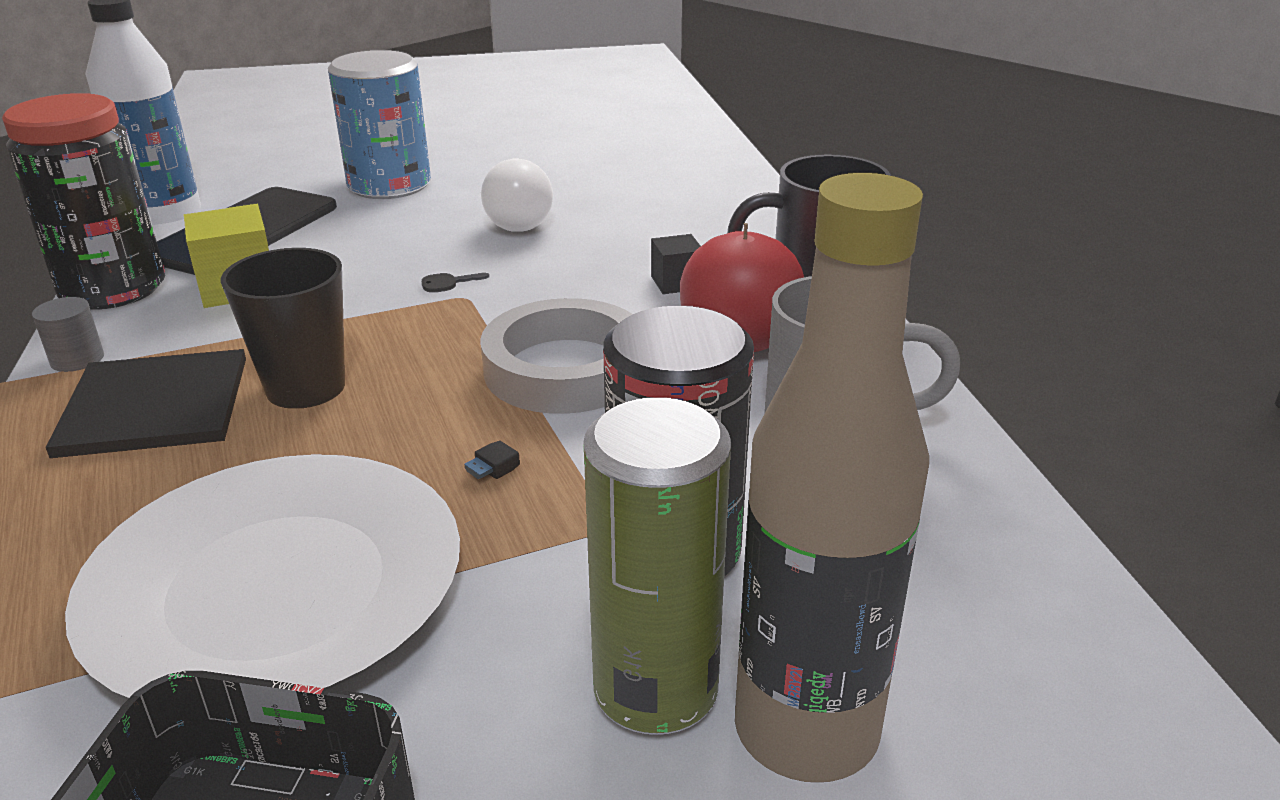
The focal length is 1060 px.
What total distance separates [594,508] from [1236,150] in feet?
10.320

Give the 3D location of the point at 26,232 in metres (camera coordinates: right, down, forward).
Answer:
(-1.451, -0.396, 2.500)

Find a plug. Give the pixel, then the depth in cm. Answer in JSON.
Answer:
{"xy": [493, 461], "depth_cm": 57.3}

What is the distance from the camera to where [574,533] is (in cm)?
53.8

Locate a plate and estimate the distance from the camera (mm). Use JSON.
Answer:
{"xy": [265, 575], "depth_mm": 506}

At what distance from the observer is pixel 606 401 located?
469 mm

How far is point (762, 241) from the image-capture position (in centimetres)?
66.2

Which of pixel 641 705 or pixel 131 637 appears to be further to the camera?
pixel 131 637

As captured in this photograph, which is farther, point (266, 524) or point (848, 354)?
point (266, 524)

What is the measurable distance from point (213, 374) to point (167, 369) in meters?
0.032

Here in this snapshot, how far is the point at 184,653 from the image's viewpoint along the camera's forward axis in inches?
18.18

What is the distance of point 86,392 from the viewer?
639 mm

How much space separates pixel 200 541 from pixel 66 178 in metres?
0.313

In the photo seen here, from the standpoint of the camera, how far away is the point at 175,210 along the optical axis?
876 millimetres

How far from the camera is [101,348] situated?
0.688m

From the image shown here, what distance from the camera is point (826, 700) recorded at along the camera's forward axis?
0.386 metres

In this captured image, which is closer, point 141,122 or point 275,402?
point 275,402

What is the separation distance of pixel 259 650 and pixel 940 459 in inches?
14.44

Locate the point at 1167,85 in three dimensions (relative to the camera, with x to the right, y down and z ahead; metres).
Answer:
(1.690, -1.008, 3.386)
